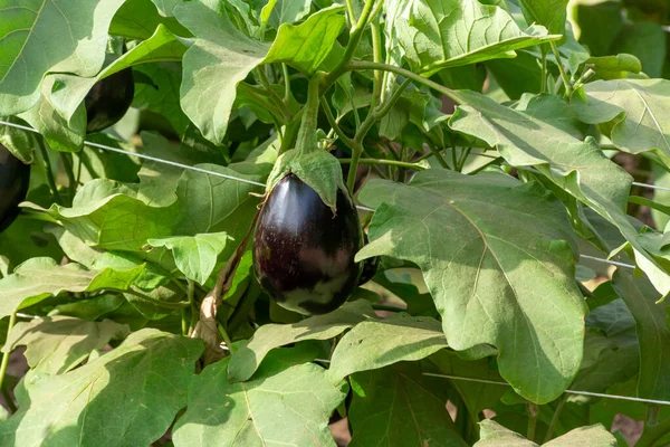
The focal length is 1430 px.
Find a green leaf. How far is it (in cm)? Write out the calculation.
Position in the image: (490, 268)
Opposite edges: (412, 179), (577, 369)
Span in pixels = sqrt((577 - 412)^2 + (369 - 179)^2) = 252 px
True span: about 22.7 cm
Distance = focal length * true span / span in pixels = 1430 * 22.7 / 252 = 128.8 cm
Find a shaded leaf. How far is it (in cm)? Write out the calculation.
Position in the image: (295, 335)
Opposite edges: (228, 368), (371, 305)
Span in pixels = sqrt((371 - 228)^2 + (368 - 305)^2) = 156 px
True span: about 15.3 cm
Distance = focal length * true span / span in pixels = 1430 * 15.3 / 156 = 140.2 cm
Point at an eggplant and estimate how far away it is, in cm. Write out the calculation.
Position in the image: (306, 248)
Opposite edges: (292, 173), (319, 313)
Span in pixels = sqrt((319 - 292)^2 + (313 - 173)^2) = 143 px
True span: about 13.0 cm
Distance = focal length * true span / span in pixels = 1430 * 13.0 / 143 = 130.0 cm
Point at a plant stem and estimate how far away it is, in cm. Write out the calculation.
Position in the image: (386, 163)
Opposite edges: (340, 159), (424, 168)
Span in pixels = sqrt((424 - 340)^2 + (168 - 159)^2) = 84 px
True span: about 8.9 cm
Distance = focal length * true span / span in pixels = 1430 * 8.9 / 84 = 151.5 cm
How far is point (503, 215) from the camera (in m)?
1.348
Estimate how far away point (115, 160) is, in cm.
184.6
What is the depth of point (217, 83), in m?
1.193
